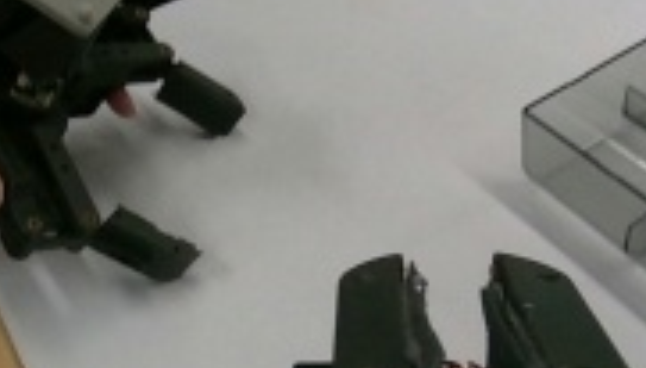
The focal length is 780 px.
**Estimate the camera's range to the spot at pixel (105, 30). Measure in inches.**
15 in

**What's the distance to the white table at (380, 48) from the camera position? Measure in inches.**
17 in

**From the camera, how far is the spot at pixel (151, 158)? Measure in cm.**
41 cm

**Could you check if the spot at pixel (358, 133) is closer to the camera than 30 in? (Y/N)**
Y

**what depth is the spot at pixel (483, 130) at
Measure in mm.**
381 mm

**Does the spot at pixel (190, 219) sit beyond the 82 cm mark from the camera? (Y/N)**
N

